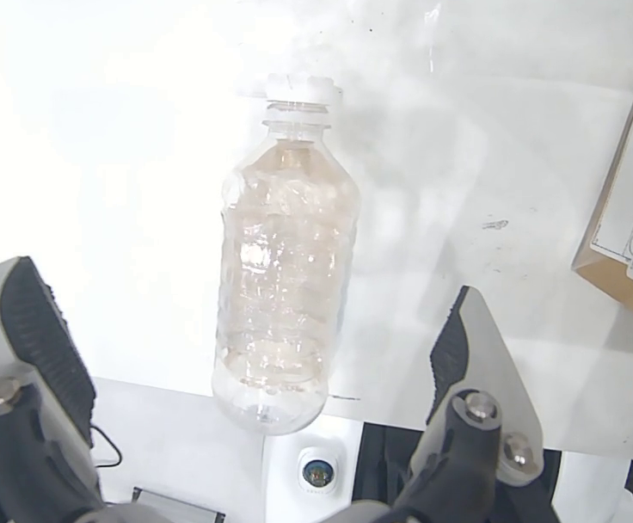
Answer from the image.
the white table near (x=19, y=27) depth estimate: 0.20 m
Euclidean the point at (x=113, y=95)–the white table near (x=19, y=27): 0.06 m
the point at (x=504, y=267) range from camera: 0.25 m
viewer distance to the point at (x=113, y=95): 0.22 m
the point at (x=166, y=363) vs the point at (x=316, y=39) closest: the point at (x=316, y=39)
